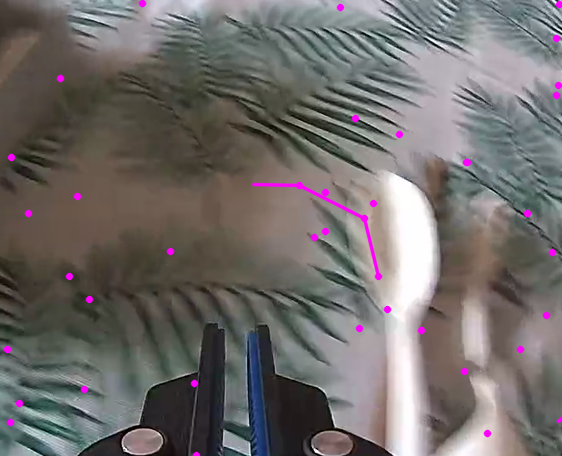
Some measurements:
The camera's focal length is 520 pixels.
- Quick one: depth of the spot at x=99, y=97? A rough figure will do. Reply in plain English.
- Maybe 28 cm.
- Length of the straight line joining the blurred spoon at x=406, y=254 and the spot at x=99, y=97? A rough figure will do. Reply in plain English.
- About 19 cm apart.
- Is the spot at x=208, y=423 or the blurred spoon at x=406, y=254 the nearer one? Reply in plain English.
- The spot at x=208, y=423, by the look of it.
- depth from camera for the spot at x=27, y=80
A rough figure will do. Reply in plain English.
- 24 cm.
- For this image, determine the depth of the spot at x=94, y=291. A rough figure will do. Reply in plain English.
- I'd say 22 cm.
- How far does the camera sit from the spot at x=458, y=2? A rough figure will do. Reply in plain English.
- That's 38 cm.
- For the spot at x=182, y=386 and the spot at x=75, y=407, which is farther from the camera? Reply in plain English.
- the spot at x=75, y=407
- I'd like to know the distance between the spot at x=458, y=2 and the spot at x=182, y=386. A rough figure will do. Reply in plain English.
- The distance is about 39 cm.
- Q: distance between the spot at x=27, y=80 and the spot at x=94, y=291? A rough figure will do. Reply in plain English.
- It's about 12 cm.
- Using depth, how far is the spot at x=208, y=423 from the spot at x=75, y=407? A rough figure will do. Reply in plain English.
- Around 13 cm, point to point.
